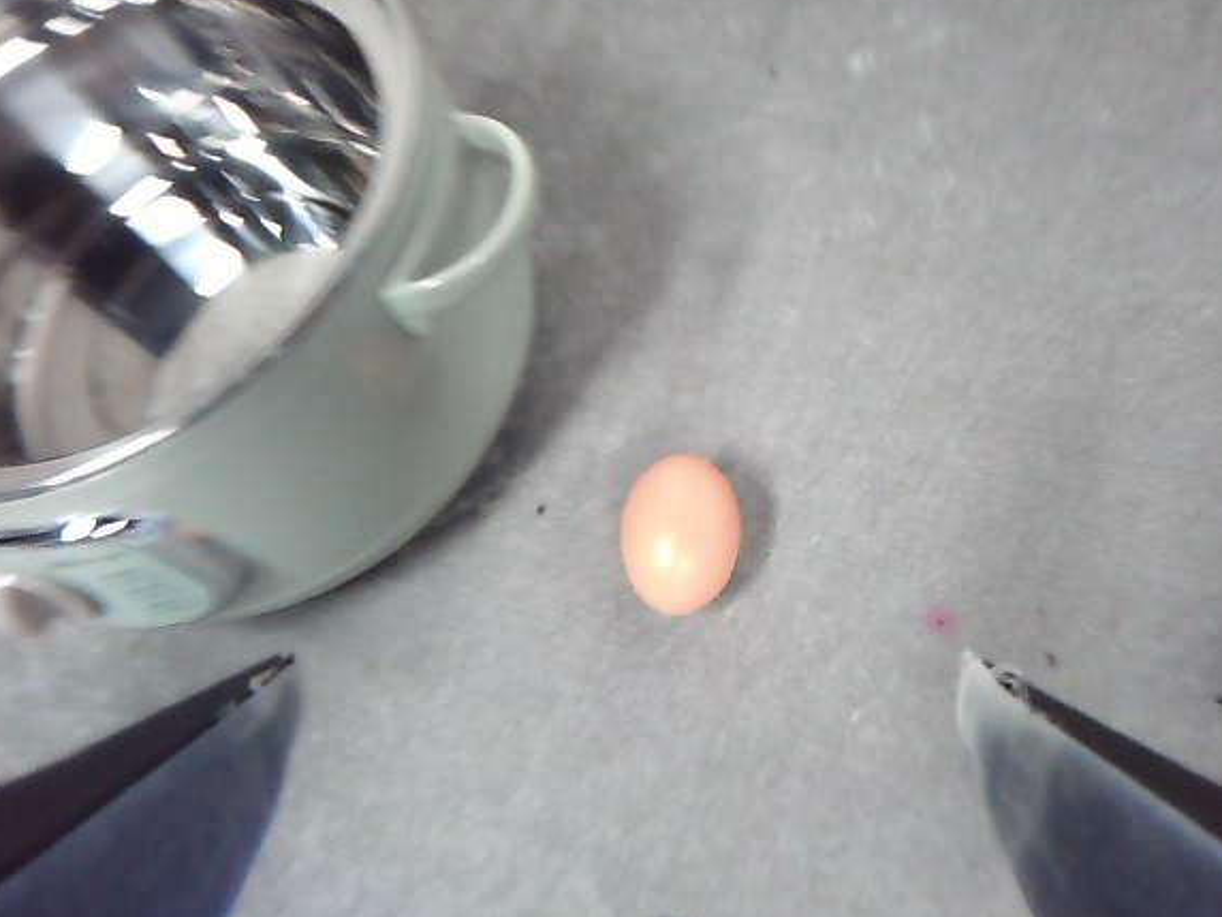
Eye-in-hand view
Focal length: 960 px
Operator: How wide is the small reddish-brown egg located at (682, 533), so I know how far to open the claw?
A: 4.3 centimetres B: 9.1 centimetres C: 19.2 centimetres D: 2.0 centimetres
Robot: A
